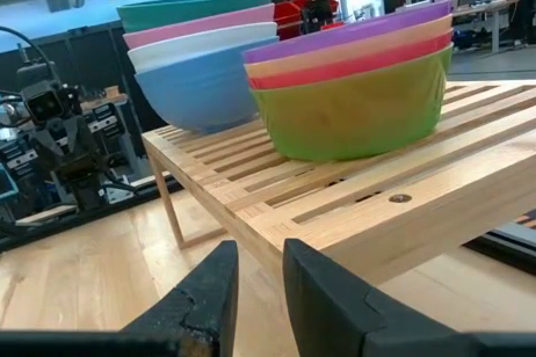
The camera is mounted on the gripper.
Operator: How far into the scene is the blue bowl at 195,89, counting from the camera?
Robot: 33.1 cm
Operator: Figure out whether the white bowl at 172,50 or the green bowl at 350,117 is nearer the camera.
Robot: the green bowl
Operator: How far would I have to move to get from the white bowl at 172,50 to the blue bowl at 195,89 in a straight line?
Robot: 3.8 cm
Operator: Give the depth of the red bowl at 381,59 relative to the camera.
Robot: 17.6 cm
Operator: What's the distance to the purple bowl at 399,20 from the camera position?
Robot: 17.2 cm
